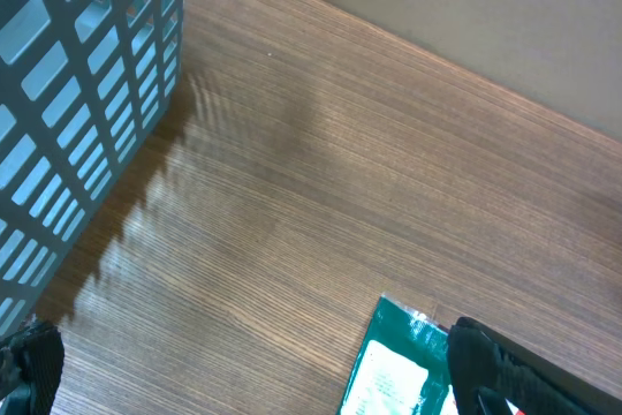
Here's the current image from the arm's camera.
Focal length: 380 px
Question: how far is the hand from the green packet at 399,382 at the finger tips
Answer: Distance from the claw tips to the green packet at 399,382 is estimated at 259mm.

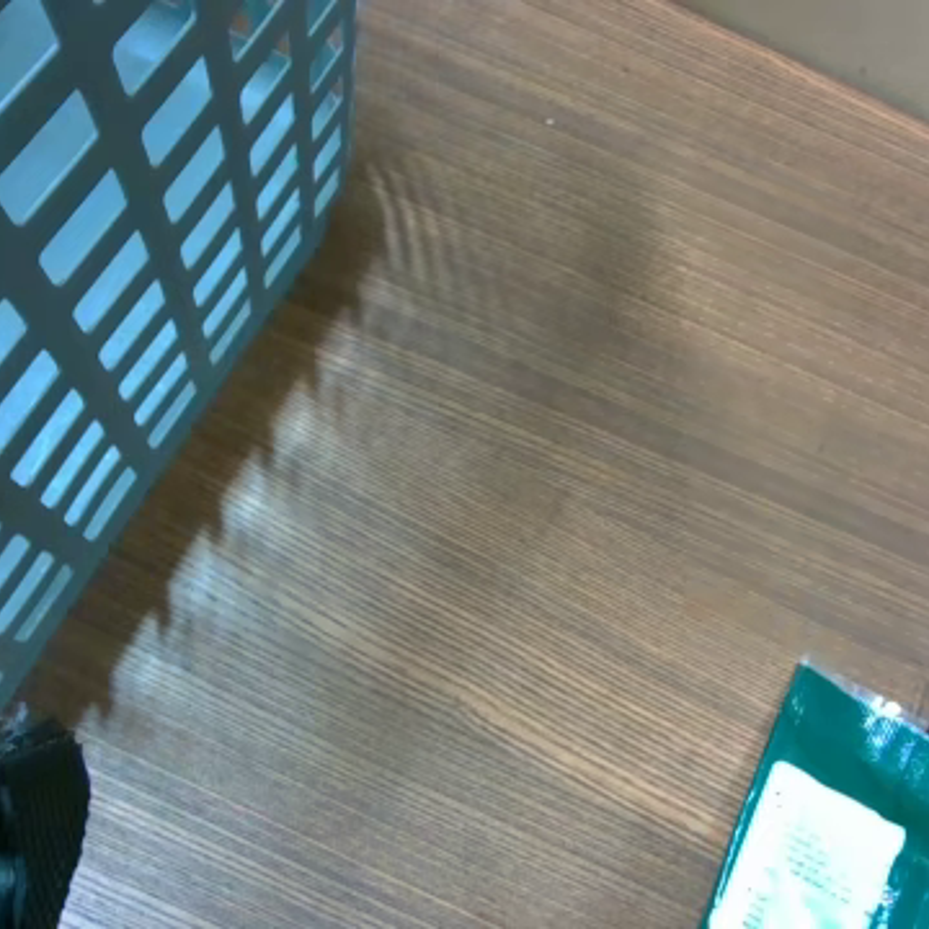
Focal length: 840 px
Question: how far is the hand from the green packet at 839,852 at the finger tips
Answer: Distance from the claw tips to the green packet at 839,852 is estimated at 259mm.

